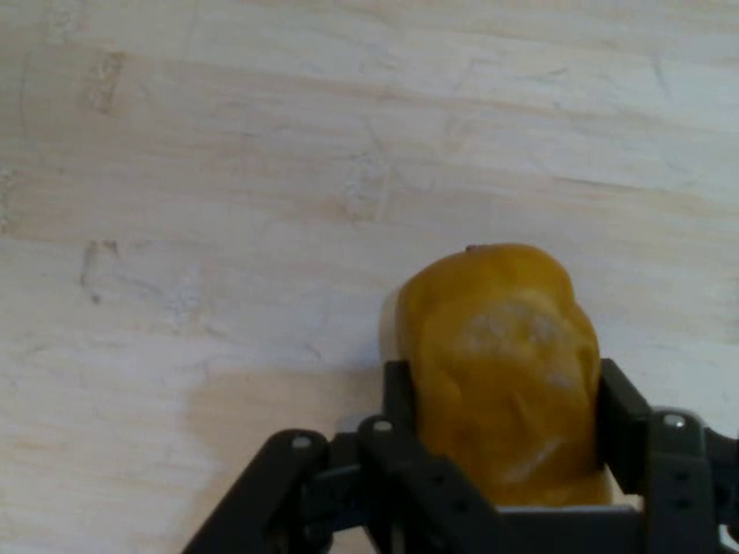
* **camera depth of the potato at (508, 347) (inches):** 6
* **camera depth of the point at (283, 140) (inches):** 10
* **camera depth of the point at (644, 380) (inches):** 9
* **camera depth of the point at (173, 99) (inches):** 10
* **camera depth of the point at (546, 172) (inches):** 9
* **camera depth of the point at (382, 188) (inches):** 9
